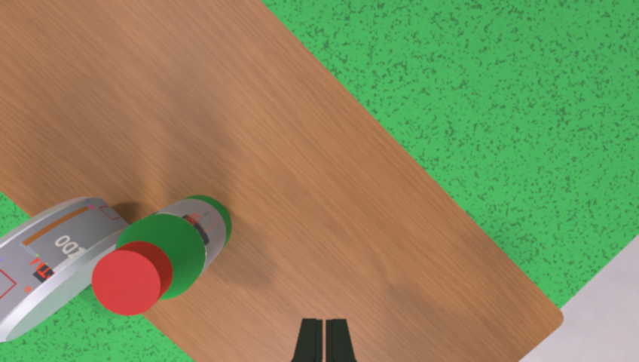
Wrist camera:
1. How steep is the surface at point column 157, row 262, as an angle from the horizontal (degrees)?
90
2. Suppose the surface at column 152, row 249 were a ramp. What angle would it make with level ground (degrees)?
89
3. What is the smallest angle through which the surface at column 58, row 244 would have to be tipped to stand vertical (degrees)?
38
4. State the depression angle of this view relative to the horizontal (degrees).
82
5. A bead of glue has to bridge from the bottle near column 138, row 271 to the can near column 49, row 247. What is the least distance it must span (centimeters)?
1.0
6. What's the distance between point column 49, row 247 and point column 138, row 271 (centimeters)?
5.9
